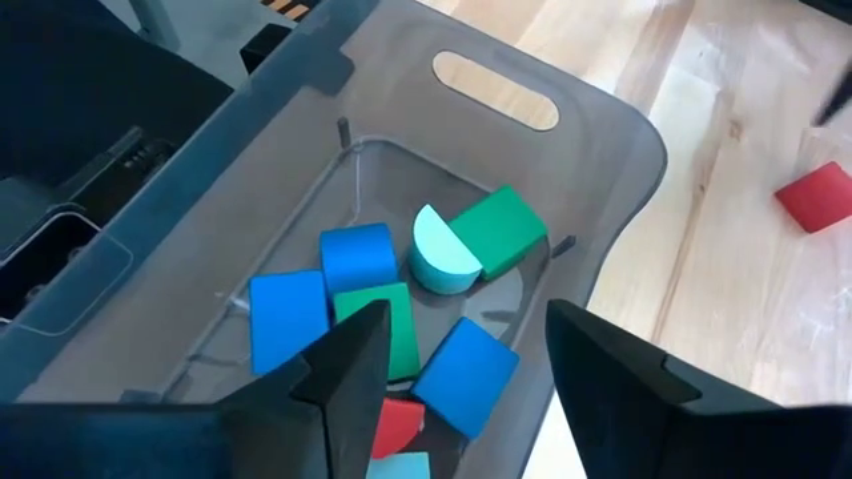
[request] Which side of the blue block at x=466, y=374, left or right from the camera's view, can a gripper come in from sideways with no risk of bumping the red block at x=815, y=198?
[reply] left
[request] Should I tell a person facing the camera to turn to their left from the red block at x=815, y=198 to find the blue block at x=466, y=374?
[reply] no
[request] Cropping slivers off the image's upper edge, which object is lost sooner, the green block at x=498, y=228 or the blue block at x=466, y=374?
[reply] the green block
